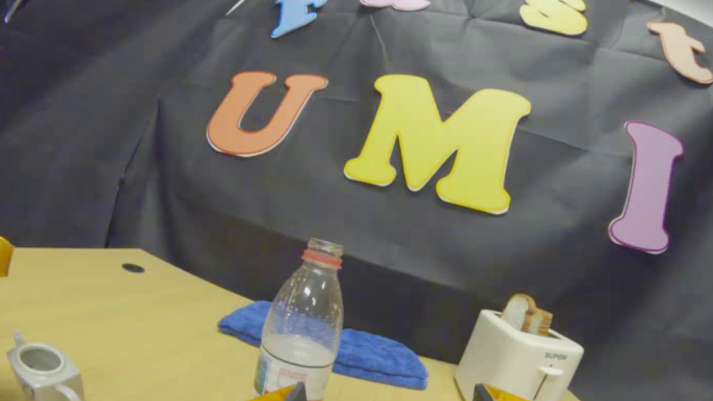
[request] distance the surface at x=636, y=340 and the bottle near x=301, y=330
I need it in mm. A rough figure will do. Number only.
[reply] 658
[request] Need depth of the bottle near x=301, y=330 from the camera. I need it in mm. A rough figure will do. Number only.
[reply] 215
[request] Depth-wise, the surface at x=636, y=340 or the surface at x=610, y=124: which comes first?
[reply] surface at x=636, y=340
